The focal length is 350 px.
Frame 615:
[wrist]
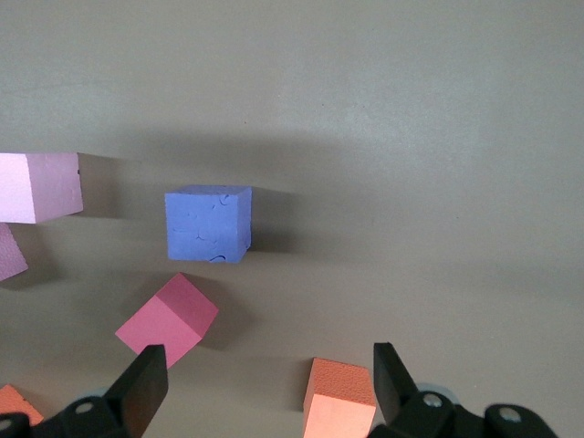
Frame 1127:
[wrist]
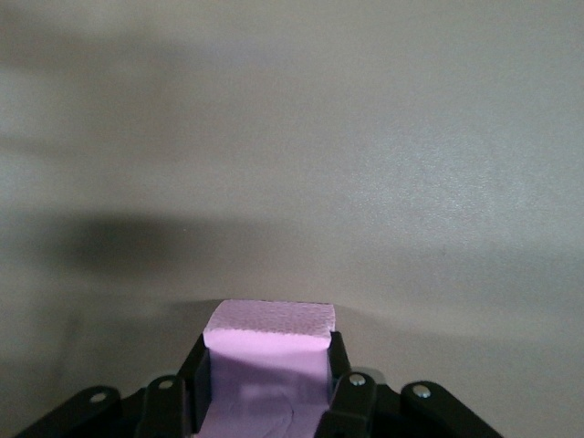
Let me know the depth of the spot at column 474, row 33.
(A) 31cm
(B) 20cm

(B)

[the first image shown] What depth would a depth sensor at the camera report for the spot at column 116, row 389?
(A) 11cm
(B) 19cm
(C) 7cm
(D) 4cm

(A)

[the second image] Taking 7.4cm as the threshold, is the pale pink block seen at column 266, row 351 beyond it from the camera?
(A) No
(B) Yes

(B)

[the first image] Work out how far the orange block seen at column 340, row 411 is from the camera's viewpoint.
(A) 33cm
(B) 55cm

(A)

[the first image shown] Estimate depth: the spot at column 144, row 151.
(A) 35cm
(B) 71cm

(A)

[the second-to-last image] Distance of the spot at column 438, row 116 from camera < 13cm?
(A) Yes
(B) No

(B)

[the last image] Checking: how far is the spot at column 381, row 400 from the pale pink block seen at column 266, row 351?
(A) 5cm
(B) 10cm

(A)

